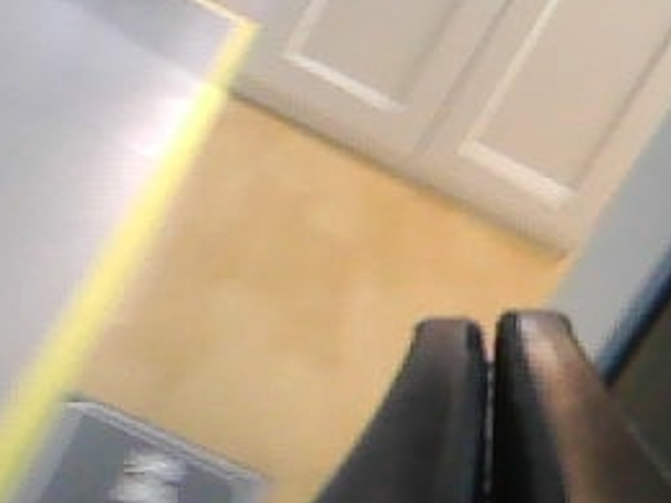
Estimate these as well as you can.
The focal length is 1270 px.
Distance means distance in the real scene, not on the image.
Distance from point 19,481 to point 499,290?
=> roughly 1.36 meters
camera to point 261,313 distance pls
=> roughly 2.23 meters
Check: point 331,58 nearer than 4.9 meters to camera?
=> yep
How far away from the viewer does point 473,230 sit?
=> roughly 2.99 meters
